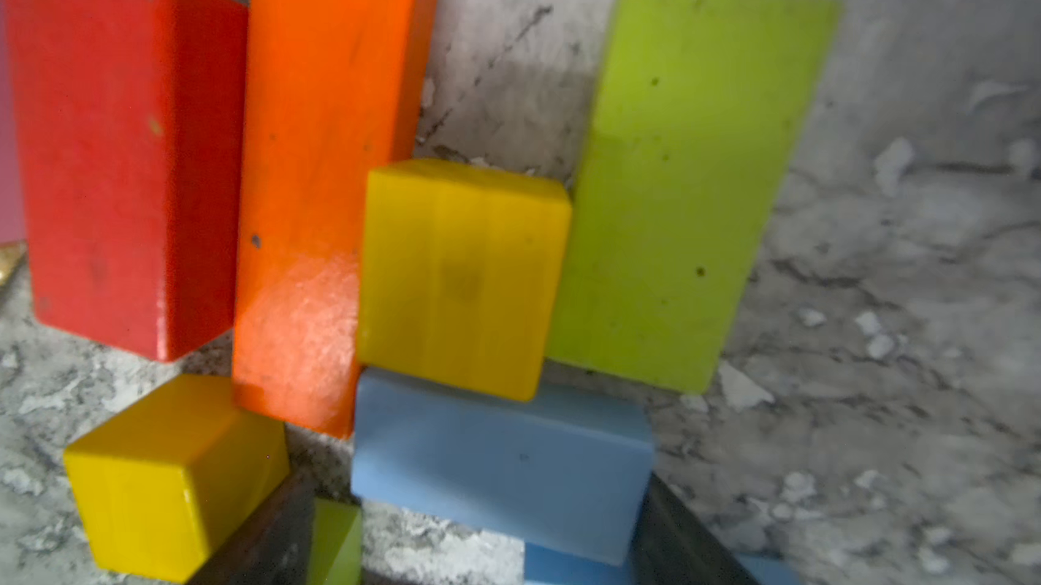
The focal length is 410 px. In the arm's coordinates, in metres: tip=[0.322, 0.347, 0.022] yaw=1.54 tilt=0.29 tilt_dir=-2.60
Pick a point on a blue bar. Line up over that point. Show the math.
Blue bar: pixel (501, 466)
Spot straight below the gripper: (473, 496)
Error right in the picture ≈ 0.007 m
Error up in the picture ≈ 0.013 m
Picture right, in the arm's axes = (cos(yaw), sin(yaw)) = (cos(1.54), sin(1.54)) = (0.031, 1.000)
Picture up, in the arm's axes = (-sin(yaw), cos(yaw)) = (-1.000, 0.031)
Move = error right × picture right + error up × picture up = 0.007 × (0.031, 1.000) + 0.013 × (-1.000, 0.031) = (-0.013, 0.007) m
Goal = tip + move = (0.322, 0.347) + (-0.013, 0.007) = (0.309, 0.354) m
Distance to move = √((-0.013)² + 0.007²) = 0.015 m
Already lined up (within 0.02 m)? 0.015 < 0.02, so yes
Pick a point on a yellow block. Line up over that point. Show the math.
Yellow block: pixel (463, 274)
Spot straight below the gripper: (473, 496)
Error right in the picture ≈ 0.001 m
Error up in the picture ≈ 0.055 m
Picture right, in the arm's axes = (cos(yaw), sin(yaw)) = (cos(1.54), sin(1.54)) = (0.031, 1.000)
Picture up, in the arm's axes = (-sin(yaw), cos(yaw)) = (-1.000, 0.031)
Move = error right × picture right + error up × picture up = 0.001 × (0.031, 1.000) + 0.055 × (-1.000, 0.031) = (-0.055, 0.003) m
Goal = tip + move = (0.322, 0.347) + (-0.055, 0.003) = (0.267, 0.350) m
Distance to move = √((-0.055)² + 0.003²) = 0.055 m
Already lined up (within 0.02 m)? 0.055 ≥ 0.02, so no
